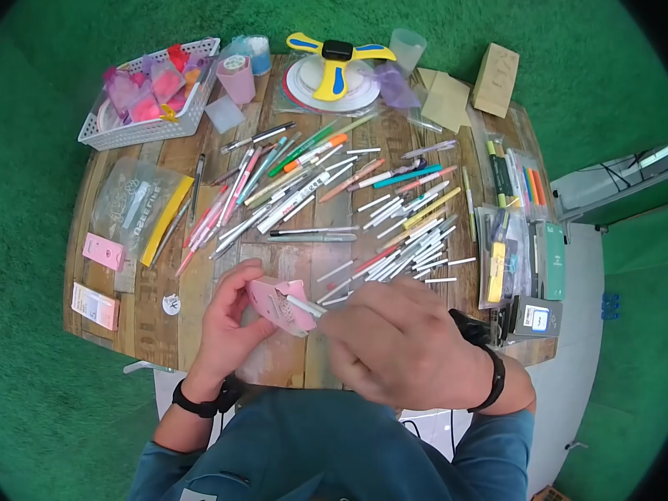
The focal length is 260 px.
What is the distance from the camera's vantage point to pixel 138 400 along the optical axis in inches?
28.66

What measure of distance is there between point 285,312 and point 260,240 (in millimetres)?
187

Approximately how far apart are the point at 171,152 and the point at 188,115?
0.088m

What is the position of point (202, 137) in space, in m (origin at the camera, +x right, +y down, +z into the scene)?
(-0.257, -0.226, 0.425)

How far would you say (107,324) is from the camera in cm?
32.8

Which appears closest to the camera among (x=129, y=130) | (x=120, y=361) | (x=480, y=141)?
(x=129, y=130)

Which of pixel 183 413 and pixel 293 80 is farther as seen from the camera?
pixel 293 80

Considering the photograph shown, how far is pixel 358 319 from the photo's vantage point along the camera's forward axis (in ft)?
0.493

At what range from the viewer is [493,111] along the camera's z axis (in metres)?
0.461

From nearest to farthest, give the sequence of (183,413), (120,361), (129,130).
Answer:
1. (183,413)
2. (129,130)
3. (120,361)

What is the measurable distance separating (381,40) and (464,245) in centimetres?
47.3

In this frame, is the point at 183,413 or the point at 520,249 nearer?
the point at 183,413

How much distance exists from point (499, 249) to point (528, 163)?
0.280 m

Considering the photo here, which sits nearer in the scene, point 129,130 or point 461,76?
point 129,130

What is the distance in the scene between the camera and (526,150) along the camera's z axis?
1.577 ft

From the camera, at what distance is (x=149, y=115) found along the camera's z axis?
0.380 meters

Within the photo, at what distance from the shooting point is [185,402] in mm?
258

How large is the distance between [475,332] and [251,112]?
0.517 metres

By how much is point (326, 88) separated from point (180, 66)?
36.3cm

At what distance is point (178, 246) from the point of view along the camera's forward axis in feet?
1.270

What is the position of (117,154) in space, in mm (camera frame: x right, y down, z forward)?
(-482, -221, 397)

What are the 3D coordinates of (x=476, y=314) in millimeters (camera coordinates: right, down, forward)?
(259, 112, 402)

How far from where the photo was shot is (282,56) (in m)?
0.472
